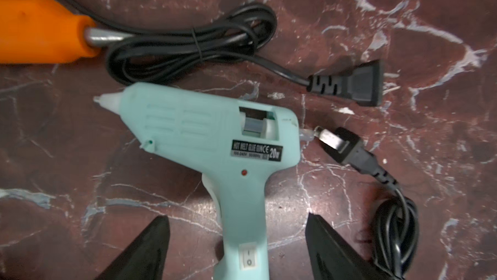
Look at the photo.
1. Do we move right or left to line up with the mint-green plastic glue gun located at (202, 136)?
left
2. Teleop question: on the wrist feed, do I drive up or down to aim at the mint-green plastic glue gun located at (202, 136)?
up
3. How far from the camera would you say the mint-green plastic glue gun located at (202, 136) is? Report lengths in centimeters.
around 9.8 centimeters
